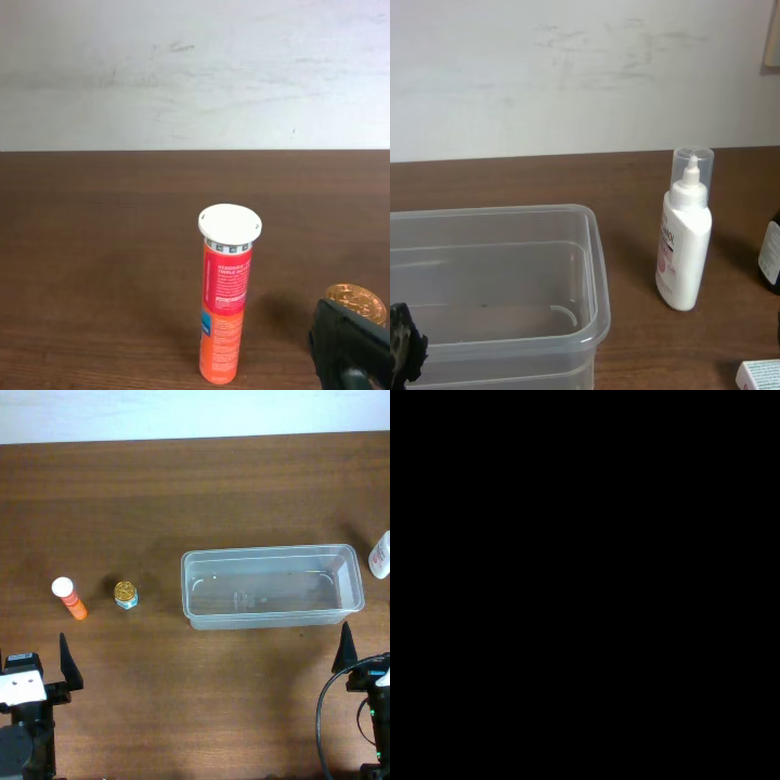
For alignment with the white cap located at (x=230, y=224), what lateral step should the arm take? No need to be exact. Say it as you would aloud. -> Right five centimetres.
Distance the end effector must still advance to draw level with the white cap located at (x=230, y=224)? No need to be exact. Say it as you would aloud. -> Nine centimetres.
